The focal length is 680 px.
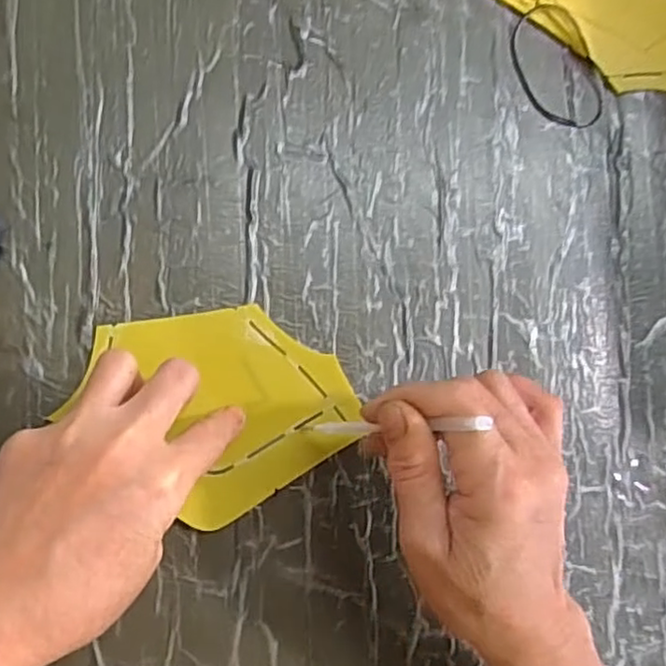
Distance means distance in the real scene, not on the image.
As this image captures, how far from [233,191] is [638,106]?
0.232 m

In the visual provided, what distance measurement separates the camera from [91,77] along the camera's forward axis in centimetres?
33.8

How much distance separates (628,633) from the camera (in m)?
0.368

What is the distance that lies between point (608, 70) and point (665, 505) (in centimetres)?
23.8

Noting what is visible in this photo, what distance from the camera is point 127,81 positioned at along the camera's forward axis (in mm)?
342

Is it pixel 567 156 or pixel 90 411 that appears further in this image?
pixel 567 156

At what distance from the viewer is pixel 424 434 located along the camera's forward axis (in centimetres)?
27.4

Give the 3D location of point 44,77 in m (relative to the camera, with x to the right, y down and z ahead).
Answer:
(-0.143, -0.126, 0.332)

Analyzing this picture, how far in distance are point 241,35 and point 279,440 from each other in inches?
8.24

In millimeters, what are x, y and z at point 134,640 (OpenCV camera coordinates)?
(-95, 146, 308)

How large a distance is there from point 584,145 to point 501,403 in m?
0.181

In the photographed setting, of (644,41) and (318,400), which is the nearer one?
(318,400)

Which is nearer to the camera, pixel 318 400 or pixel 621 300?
pixel 318 400

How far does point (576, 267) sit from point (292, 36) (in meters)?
0.195

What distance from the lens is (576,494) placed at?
0.373 meters

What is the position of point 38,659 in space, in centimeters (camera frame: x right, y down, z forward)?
(-10.1, 11.2, 21.8)

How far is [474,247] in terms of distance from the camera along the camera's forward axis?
378 millimetres

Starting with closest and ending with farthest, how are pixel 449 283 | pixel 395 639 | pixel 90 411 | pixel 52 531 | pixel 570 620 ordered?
pixel 52 531 → pixel 90 411 → pixel 570 620 → pixel 395 639 → pixel 449 283

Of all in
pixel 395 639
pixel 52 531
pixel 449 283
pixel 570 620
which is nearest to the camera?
pixel 52 531

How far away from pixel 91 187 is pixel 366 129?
0.146 metres

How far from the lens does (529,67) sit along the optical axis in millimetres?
396

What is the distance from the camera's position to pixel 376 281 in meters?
0.363

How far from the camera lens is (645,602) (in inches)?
14.64
